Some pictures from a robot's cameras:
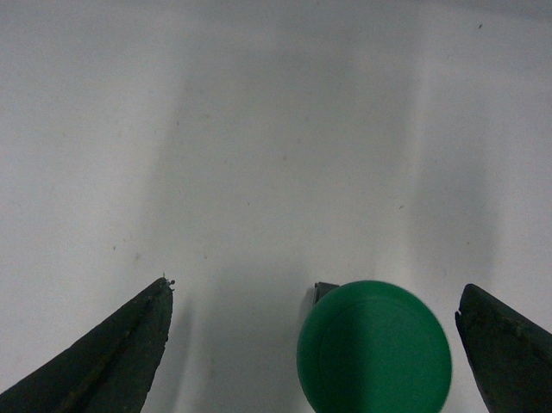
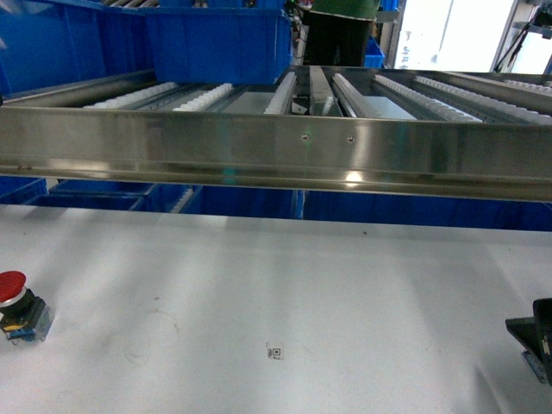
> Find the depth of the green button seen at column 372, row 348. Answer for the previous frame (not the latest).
81 millimetres
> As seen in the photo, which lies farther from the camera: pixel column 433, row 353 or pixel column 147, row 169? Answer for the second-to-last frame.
pixel column 147, row 169
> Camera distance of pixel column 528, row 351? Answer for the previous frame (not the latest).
73 millimetres
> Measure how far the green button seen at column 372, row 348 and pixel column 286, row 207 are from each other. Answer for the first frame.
101 millimetres
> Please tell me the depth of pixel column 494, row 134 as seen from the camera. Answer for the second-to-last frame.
185 millimetres
